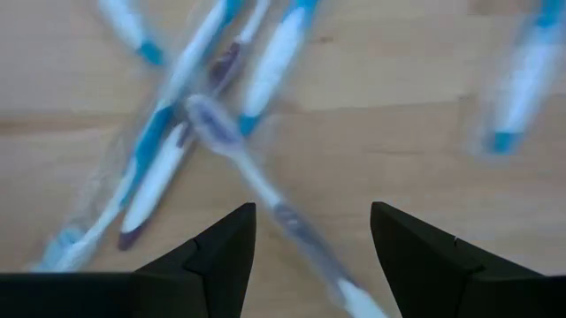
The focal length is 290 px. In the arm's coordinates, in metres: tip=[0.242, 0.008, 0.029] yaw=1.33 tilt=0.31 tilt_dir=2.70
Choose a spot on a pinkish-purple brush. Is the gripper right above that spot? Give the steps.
Pinkish-purple brush: at (264, 191)
Spot straight below the gripper: (298, 191)
Gap right in the image ≈ -0.019 m
Gap up in the image ≈ 0.001 m
Image right, in the arm's axes = (cos(yaw), sin(yaw)) = (cos(1.33), sin(1.33)) = (0.238, 0.971)
Image up, in the arm's axes = (-sin(yaw), cos(yaw)) = (-0.971, 0.238)
Move = gap right × image right + gap up × image up = -0.019 × (0.238, 0.971) + 0.001 × (-0.971, 0.238) = (-0.005, -0.018) m
Target = tip + move = (0.242, 0.008) + (-0.005, -0.018) = (0.237, -0.010) m
Distance to move = √((-0.005)² + (-0.018)²) = 0.019 m
Lined up (within 0.02 m)? 0.019 < 0.02, so yes
